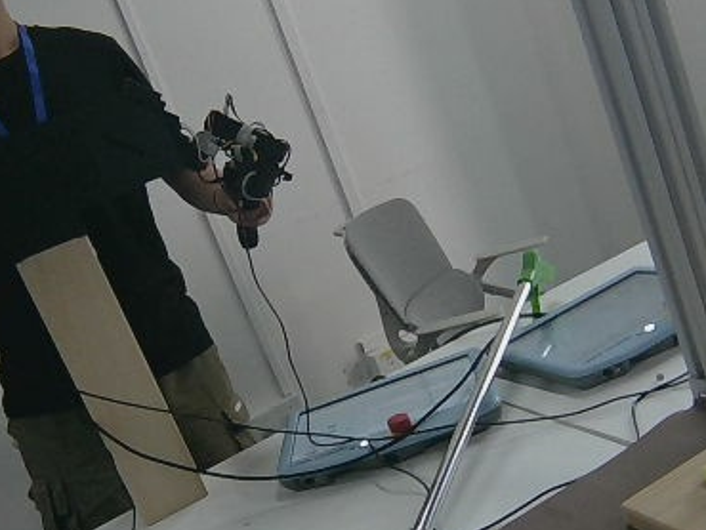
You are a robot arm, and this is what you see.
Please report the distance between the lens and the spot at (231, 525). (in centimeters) 107.4 centimeters
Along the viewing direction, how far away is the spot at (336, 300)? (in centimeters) 267.5 centimeters
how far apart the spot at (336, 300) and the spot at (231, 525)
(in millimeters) 1619 millimeters
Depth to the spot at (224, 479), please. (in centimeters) 121.8 centimeters
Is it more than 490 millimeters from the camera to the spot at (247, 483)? Yep
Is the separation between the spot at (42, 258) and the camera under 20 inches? Nope
